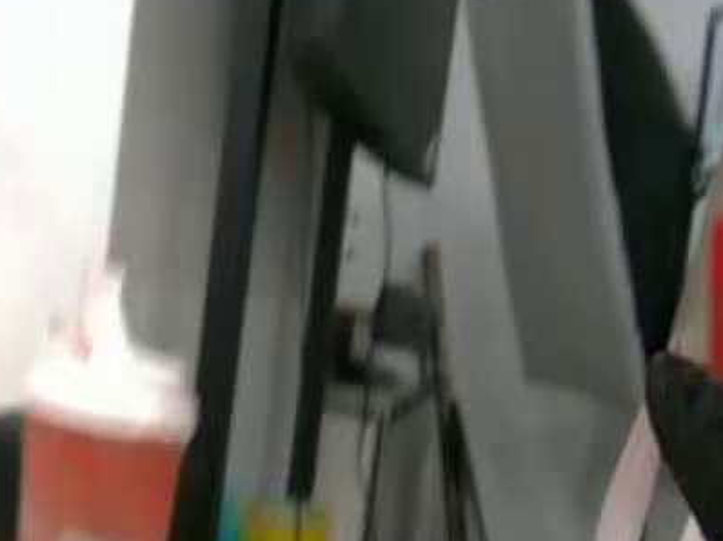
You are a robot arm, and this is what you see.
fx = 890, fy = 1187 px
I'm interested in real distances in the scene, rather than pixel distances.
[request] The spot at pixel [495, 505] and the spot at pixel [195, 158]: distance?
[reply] 2153mm
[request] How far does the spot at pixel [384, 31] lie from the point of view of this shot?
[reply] 1075mm
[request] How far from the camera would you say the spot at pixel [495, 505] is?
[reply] 3017mm
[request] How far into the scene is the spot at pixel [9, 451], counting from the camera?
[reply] 749mm
